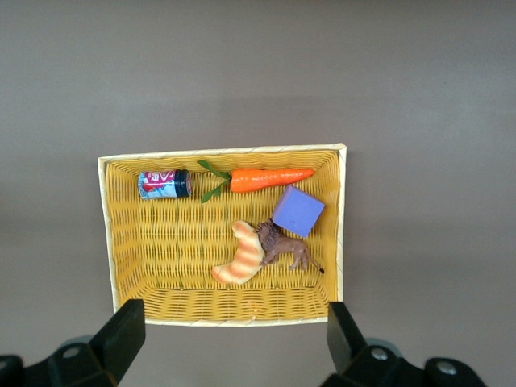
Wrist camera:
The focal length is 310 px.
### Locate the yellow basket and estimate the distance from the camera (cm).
(109, 242), 51.2 cm

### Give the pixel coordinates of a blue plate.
Not visible.

